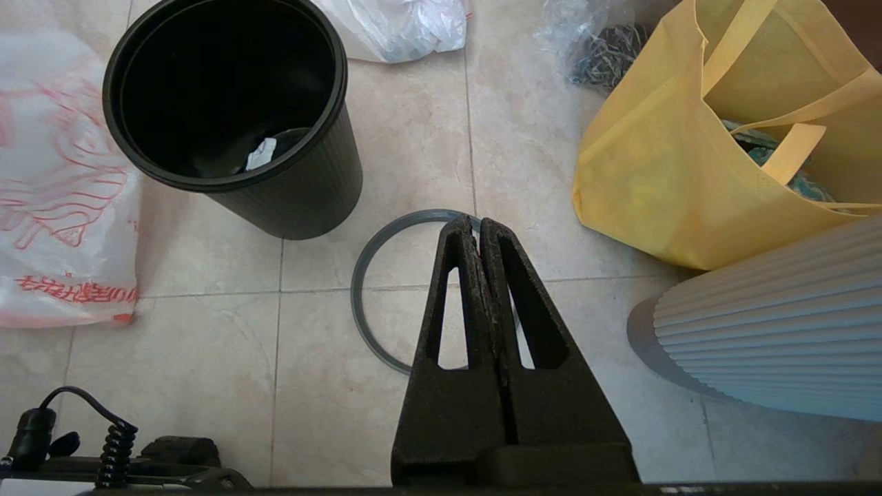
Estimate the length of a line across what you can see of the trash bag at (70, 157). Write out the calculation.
Physical size ~ 41.8 cm
Edge pixels: (70, 35), (70, 324)
Size in pixels = 324 - 35 = 289 px
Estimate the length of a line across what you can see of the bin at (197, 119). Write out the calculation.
Physical size ~ 24.8 cm
Edge pixels: (106, 119), (349, 119)
Size in pixels = 349 - 106 = 243 px
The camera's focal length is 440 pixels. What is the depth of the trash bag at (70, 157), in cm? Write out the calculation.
Distance from the camera = focal length * physical size / size in pixels = 440 * 41.8 / 289 = 63.6 cm
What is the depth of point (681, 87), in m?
0.460
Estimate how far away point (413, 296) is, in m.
0.672
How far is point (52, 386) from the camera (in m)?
0.637
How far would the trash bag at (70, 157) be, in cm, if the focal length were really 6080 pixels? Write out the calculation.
Distance from the camera = focal length * physical size / size in pixels = 6080 * 41.8 / 289 = 879.4 cm
